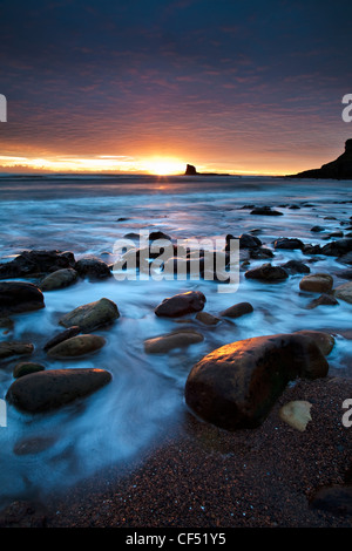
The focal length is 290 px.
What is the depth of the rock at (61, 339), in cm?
263.1
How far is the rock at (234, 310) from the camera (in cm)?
326.8
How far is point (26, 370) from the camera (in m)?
2.16
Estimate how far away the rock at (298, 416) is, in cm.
170.3
